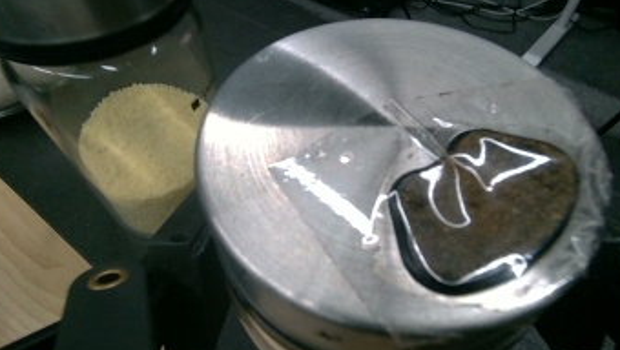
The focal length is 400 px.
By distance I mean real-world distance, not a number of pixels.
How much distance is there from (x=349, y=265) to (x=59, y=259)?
42.6 centimetres

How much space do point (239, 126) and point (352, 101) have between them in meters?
0.021

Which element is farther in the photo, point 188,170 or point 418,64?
point 188,170

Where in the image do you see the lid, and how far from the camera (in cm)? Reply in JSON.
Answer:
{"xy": [400, 186], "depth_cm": 6.3}

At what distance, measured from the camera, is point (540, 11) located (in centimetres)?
177.9

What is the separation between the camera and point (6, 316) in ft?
1.204

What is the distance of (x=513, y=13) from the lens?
1784 millimetres

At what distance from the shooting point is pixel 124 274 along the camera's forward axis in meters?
0.068

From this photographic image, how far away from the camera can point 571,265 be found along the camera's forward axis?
55 millimetres

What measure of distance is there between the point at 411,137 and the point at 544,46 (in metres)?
1.880

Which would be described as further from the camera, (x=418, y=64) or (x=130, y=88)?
(x=130, y=88)

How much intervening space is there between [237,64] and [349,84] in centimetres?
18.3

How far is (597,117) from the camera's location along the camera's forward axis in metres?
1.374

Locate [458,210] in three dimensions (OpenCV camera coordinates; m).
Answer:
(0.023, 0.005, 0.060)

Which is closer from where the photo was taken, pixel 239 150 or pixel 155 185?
pixel 239 150

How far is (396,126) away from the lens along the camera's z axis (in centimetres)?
6.9

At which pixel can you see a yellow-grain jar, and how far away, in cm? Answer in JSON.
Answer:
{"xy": [126, 141], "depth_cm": 12.9}

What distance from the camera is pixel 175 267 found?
7.3 centimetres

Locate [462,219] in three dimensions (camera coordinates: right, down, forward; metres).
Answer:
(0.023, 0.007, 0.059)
